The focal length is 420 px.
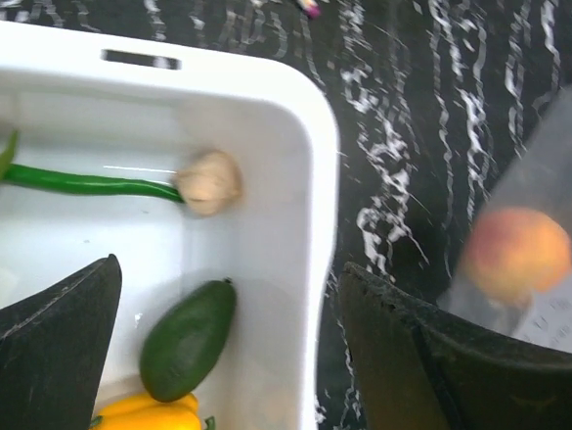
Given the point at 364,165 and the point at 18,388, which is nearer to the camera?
the point at 18,388

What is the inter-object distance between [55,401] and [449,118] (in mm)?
442

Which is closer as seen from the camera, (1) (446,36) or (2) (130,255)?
(2) (130,255)

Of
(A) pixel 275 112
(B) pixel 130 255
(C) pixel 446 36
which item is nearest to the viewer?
(A) pixel 275 112

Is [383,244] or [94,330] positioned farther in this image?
[383,244]

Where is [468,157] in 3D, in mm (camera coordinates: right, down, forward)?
(186, -59, 459)

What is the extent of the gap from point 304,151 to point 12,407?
189 millimetres

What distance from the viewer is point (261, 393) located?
28.1cm

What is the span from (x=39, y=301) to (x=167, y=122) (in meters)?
0.189

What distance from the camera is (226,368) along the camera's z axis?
1.109 ft

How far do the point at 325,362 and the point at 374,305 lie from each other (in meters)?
0.311

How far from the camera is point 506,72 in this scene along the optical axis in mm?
476

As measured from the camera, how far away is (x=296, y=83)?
0.228 meters

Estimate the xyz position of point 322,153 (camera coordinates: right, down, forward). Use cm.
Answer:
(1.9, -3.4, 23.6)

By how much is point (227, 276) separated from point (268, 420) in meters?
0.120

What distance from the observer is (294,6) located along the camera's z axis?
38.5 cm

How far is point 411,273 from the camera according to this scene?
436 millimetres

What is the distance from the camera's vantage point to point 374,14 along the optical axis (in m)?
0.416

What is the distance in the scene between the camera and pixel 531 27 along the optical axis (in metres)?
0.488

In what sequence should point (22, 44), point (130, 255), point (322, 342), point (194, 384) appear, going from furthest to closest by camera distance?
1. point (322, 342)
2. point (130, 255)
3. point (194, 384)
4. point (22, 44)

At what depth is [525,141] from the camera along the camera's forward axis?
19.18 inches

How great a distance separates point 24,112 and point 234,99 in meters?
0.135

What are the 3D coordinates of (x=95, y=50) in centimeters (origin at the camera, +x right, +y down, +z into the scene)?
(-9.0, -7.8, 19.0)
